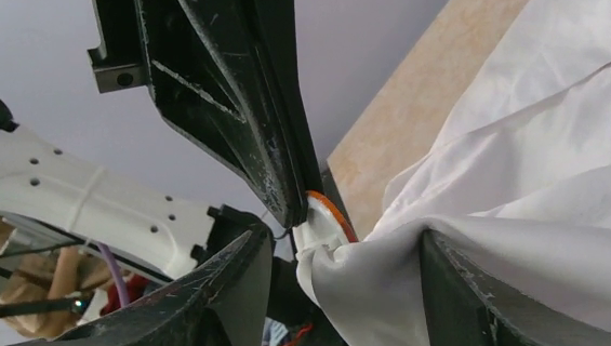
extra camera distance the spot at pixel <364, 137> compared to the spot at pixel <189, 320> (millimeters): 567
camera proximity the spot at pixel <190, 189> vs the spot at pixel <563, 345>: spot at pixel <563, 345>
the spot at pixel <222, 81> distance from viewpoint (millimeters): 165
the spot at pixel <441, 190> depth estimate (millimeters): 360
camera-to-spot at pixel <60, 18> distance (millimeters): 656
